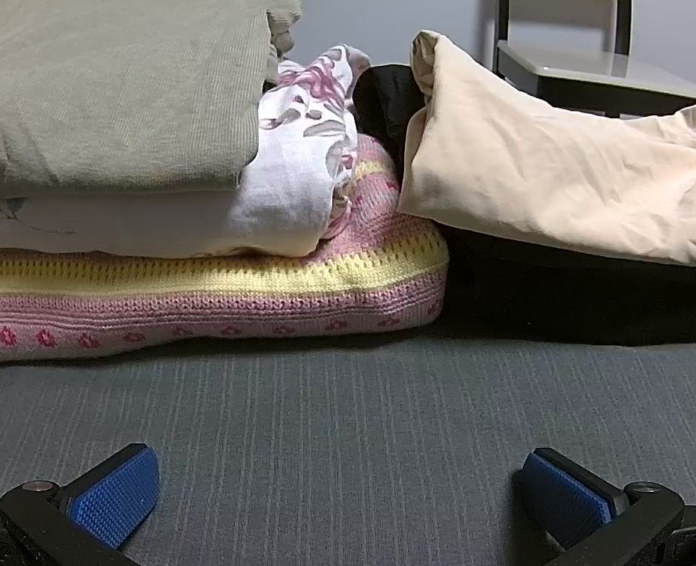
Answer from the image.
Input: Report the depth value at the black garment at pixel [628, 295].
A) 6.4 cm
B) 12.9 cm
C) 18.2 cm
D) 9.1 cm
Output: C) 18.2 cm
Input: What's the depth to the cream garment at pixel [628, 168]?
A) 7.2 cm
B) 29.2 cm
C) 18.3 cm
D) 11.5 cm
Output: C) 18.3 cm
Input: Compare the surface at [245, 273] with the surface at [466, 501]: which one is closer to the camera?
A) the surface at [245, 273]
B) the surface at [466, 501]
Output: B) the surface at [466, 501]
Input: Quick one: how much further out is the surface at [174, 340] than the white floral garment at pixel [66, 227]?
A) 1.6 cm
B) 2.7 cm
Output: B) 2.7 cm
